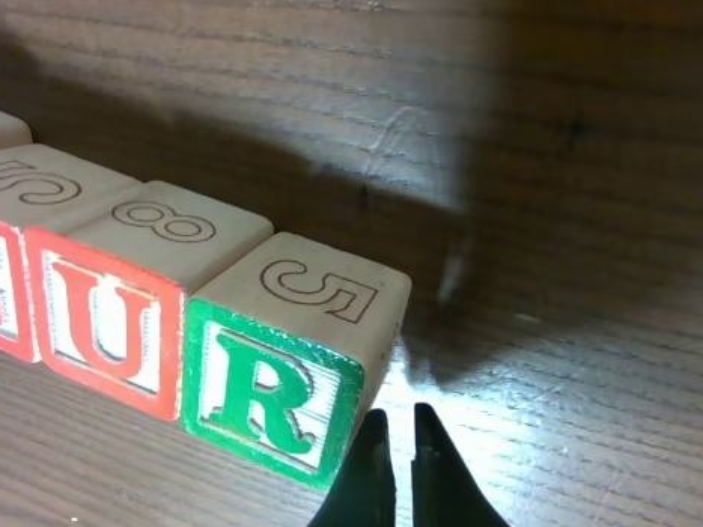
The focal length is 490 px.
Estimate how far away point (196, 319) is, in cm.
7.5
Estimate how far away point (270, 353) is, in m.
0.07
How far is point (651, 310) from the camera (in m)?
0.09
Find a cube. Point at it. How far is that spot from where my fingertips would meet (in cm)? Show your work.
Where the fingertips would meet: pixel (385, 448), depth: about 9.5 cm
Cube: pixel (295, 315), depth: about 7.6 cm
Ahead = object depth - fingertip depth = 7.6 - 9.5 = -1.9 cm
Right of the fingertips: about -1.4 cm
Down from the fingertips: about -2.8 cm
Distance = sqrt(ahead^2 + right^2 + down^2) = sqrt((-1.9)^2 + (-1.4)^2 + (-2.8)^2) = 3.7 cm
